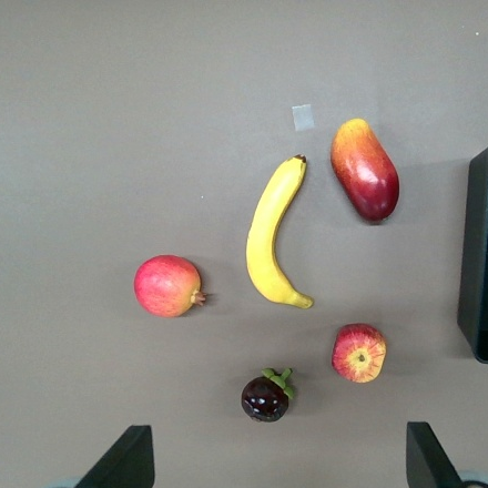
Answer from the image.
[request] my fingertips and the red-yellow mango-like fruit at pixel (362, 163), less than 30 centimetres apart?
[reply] No.
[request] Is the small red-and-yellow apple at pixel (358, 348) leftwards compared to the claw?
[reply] No.
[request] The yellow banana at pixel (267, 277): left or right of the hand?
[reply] Left.
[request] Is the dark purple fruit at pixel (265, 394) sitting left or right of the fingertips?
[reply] Left, judging by the image.
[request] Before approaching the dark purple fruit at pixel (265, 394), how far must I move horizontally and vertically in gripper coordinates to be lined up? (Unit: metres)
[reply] The sideways and vertical offset from the gripper's axis to the dark purple fruit at pixel (265, 394) is 0.045 metres left and 0.123 metres down.
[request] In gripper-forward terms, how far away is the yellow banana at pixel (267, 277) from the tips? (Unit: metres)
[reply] Around 0.369 metres forward.
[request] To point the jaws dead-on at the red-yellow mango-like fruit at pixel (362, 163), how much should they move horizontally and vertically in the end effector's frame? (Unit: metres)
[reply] The gripper should go 0.069 metres right and 0.154 metres up.
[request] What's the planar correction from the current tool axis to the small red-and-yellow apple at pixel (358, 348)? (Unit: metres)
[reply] Aligning the claw with the small red-and-yellow apple at pixel (358, 348) in the gripper's frame takes 0.068 metres right and 0.059 metres down.
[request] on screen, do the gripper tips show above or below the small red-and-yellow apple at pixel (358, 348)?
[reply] The gripper tips appear below the small red-and-yellow apple at pixel (358, 348) in the image.
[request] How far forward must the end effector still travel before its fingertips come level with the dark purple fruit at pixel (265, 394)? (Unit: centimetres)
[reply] 35.9 centimetres or so.
